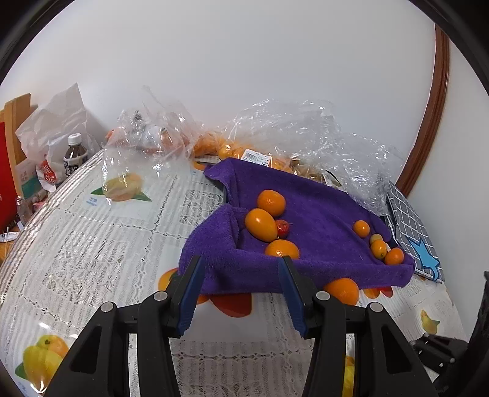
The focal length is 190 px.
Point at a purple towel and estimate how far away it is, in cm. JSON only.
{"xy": [321, 214], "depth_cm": 31.8}
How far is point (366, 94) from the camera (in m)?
0.392
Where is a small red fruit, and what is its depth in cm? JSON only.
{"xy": [282, 225], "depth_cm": 22.5}
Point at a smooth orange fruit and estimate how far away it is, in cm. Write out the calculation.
Pixel: (270, 200)
Edge pixels: (259, 194), (284, 209)
Size in the image = √((284 − 259)² + (209 − 194)²) = 29 px
Actual size ≈ 4.0 cm
Distance from the camera = focal length × actual size / size in the image = 190 × 4.0 / 29 = 26.2 cm
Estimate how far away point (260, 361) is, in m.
0.111
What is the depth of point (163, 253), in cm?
16.8
